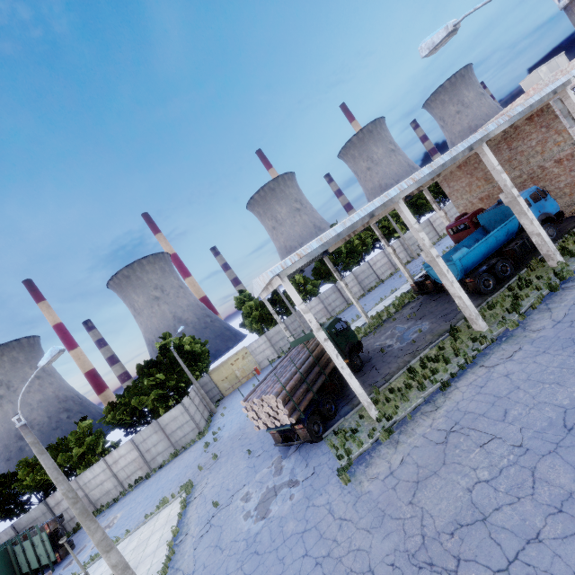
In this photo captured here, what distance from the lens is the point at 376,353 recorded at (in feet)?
65.1

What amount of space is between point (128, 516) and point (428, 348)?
2397cm

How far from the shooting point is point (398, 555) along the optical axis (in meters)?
7.40

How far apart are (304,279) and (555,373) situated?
33.9m

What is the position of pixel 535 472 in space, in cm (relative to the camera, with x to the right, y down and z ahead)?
(620, 462, 720)

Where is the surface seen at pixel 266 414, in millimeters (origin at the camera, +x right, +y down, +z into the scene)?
(-1056, 6360, 14383)

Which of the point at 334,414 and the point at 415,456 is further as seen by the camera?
the point at 334,414

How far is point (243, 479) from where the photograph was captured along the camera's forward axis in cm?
1567

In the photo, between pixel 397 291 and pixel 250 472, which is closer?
pixel 250 472

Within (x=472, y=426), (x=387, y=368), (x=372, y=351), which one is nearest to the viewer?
(x=472, y=426)

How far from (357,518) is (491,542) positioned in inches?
154

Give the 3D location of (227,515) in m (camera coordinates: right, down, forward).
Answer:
(-2.82, 10.74, 13.55)

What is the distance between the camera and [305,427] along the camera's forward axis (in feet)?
45.7

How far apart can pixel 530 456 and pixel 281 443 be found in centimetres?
1053

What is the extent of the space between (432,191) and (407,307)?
35.7 metres

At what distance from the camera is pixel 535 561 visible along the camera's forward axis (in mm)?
5738

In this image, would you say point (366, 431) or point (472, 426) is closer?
point (472, 426)

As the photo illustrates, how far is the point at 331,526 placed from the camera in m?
9.45

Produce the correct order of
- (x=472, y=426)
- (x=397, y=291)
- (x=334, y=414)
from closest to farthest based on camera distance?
(x=472, y=426)
(x=334, y=414)
(x=397, y=291)

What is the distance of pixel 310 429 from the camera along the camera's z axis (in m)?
14.1

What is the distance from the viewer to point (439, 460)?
918 centimetres

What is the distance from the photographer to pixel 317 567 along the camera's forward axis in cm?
847

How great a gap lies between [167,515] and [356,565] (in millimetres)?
14501
